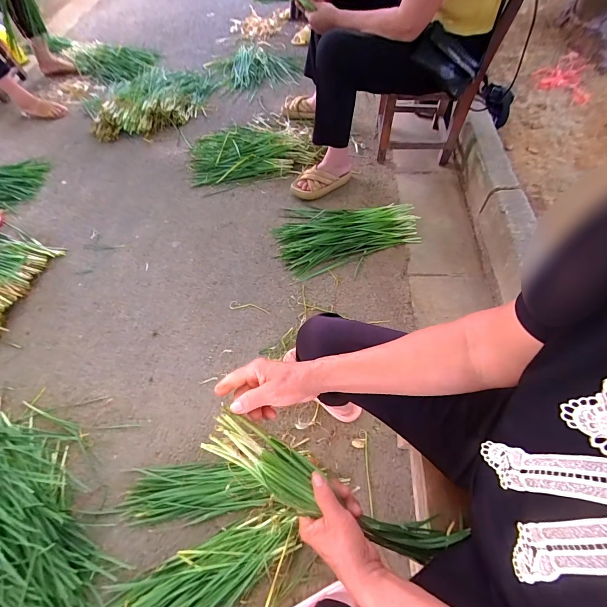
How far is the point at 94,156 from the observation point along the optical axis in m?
1.418

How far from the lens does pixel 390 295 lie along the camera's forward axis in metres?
1.013

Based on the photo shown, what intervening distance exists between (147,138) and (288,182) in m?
0.723

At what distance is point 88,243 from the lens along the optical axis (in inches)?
45.31

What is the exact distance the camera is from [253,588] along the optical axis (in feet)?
2.141

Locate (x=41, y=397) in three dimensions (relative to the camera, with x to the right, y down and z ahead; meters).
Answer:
(-0.703, 0.253, 0.877)

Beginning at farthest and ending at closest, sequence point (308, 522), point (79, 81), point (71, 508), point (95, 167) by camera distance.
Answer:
point (79, 81)
point (95, 167)
point (71, 508)
point (308, 522)

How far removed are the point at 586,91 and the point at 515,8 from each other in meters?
1.014

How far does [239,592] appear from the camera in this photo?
2.126 ft

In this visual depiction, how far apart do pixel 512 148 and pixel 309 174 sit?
923 millimetres

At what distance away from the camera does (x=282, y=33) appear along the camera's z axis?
2.193 meters

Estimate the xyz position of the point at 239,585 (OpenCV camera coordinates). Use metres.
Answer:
(-0.128, 0.562, 0.653)

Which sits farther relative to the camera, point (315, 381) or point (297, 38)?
point (297, 38)

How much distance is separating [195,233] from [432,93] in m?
0.968

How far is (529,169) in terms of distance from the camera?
1335 mm

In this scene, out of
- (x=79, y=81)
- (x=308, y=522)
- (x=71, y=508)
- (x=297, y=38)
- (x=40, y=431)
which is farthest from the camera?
(x=297, y=38)

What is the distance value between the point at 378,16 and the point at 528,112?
1.011 metres

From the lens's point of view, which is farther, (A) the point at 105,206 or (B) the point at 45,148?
(B) the point at 45,148

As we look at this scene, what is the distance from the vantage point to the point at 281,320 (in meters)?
0.966

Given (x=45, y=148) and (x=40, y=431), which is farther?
(x=45, y=148)

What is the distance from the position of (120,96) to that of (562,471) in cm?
196.5

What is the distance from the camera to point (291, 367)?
404mm

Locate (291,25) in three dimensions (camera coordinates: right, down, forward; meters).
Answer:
(-0.081, -1.887, 2.216)
